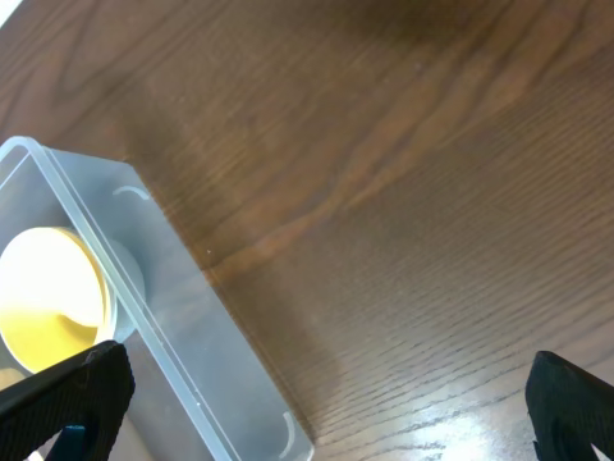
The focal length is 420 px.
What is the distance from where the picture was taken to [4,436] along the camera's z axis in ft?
0.217

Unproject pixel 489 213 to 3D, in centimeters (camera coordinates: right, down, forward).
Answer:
(11.8, -1.1, 26.3)

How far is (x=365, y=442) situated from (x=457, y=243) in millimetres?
163

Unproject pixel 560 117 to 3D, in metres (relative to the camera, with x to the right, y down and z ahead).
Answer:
(0.154, -0.069, 0.243)

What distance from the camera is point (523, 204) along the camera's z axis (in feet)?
0.835

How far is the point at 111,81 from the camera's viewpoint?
375 mm

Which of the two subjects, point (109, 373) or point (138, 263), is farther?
point (138, 263)

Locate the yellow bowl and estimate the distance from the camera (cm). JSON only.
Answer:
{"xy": [46, 292], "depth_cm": 34.8}

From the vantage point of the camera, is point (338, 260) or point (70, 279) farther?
point (70, 279)

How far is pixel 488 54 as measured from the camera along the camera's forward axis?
0.840ft

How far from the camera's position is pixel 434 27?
267 mm

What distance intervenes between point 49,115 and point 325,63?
28.5cm

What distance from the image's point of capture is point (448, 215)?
0.895 ft

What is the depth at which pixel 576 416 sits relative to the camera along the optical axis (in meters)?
0.073

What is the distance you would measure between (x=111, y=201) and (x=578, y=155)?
1.136ft

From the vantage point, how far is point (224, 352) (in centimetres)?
34.9

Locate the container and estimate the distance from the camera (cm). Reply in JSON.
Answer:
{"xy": [193, 346], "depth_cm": 36.1}

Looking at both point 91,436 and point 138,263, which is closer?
point 91,436

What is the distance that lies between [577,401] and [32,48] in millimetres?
506
